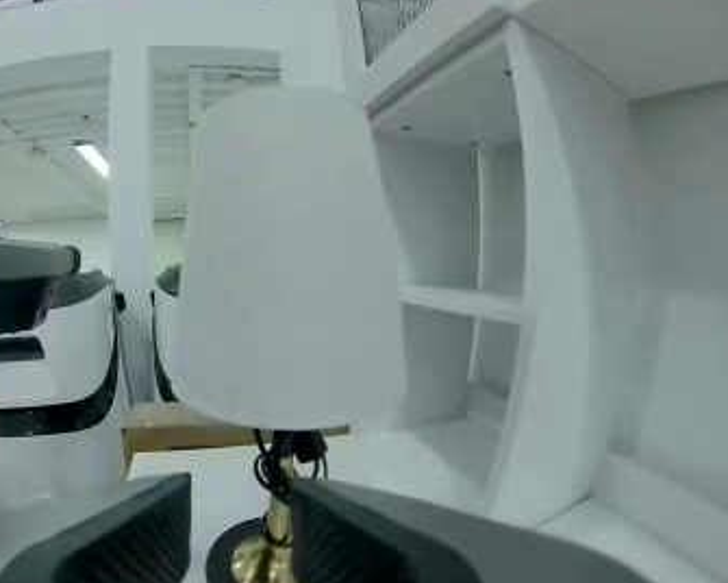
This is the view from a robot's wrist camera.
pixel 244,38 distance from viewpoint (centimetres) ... 150.7
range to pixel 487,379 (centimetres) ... 61.5
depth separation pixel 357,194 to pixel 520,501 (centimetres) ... 13.4
